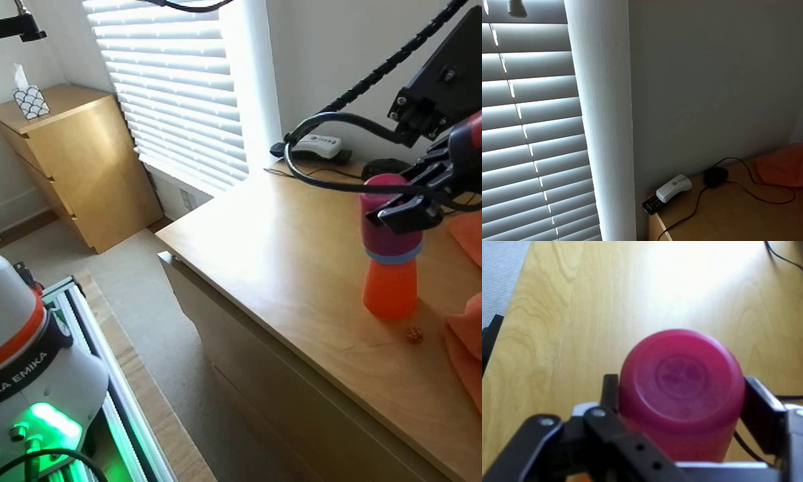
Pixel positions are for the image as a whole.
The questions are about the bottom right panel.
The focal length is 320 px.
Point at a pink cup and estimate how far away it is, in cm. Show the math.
Location: (680, 381)
Edge pixels: (620, 375), (739, 414)
Apparent span = sqrt((739 - 620)**2 + (414 - 375)**2) = 125 px
True span ~ 5.8 cm
Distance = focal length * true span / apparent span = 320 * 5.8 / 125 = 14.8 cm
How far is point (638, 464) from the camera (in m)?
0.086
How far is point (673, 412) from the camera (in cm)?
14.4
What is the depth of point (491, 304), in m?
1.234
